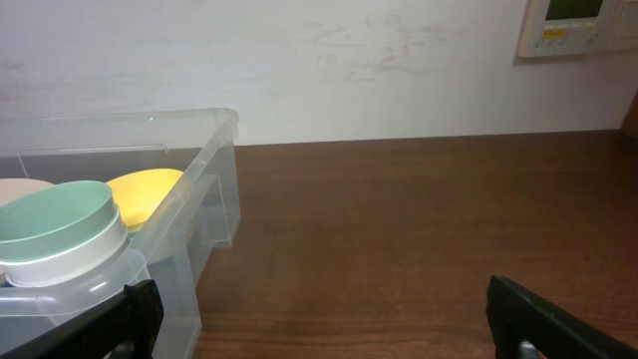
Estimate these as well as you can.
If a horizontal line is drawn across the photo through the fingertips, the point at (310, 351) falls below it.
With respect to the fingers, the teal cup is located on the left.
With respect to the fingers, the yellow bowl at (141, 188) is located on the left.
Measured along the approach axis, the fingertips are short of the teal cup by 0.136 m.
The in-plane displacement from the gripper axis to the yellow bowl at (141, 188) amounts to 0.212 m left and 0.101 m down.
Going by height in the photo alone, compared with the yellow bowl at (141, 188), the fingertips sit lower.
